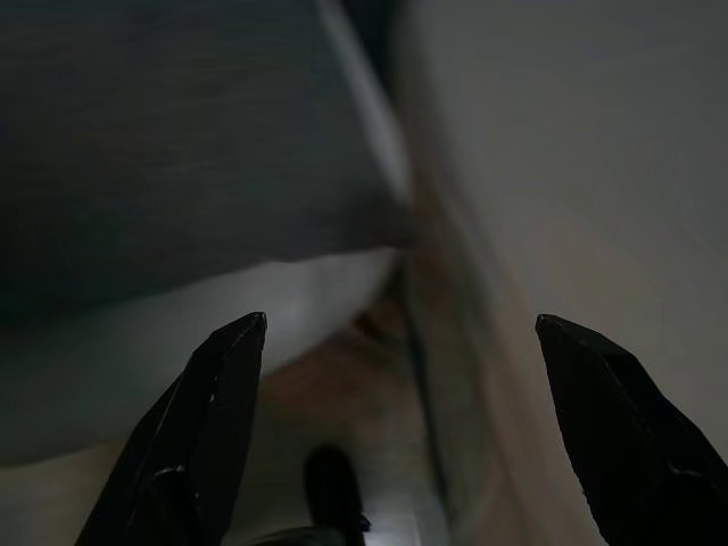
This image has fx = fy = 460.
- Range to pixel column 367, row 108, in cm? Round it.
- It's roughly 27 cm from the lens.
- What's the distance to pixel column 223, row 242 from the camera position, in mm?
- 246 mm, roughly.
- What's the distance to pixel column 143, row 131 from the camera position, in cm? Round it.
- About 24 cm.
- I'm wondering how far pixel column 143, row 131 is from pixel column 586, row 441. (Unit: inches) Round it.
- About 9 in apart.
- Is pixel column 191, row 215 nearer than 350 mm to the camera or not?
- Yes.
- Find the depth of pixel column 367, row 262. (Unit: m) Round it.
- About 0.28 m.
